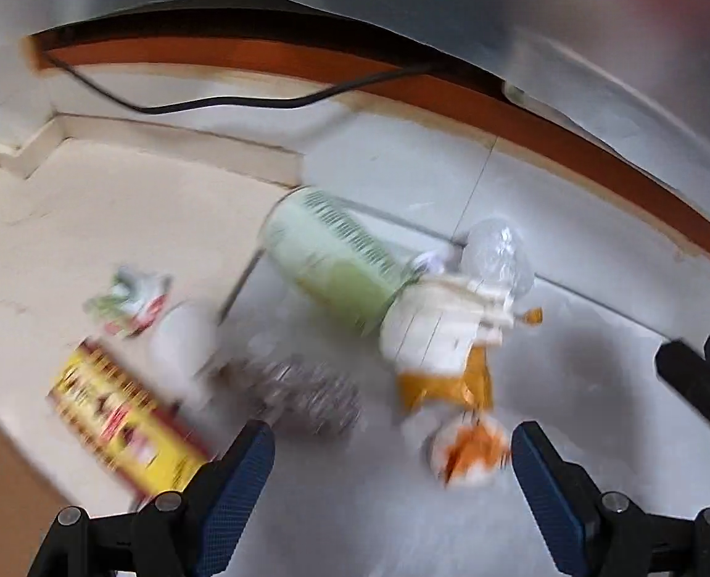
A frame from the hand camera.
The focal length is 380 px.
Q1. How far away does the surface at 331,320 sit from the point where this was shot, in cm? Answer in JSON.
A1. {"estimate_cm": 29.9}

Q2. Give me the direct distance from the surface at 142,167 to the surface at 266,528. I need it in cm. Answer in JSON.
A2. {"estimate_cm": 40.6}

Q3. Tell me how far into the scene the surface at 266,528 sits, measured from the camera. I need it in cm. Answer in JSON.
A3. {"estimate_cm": 21.6}

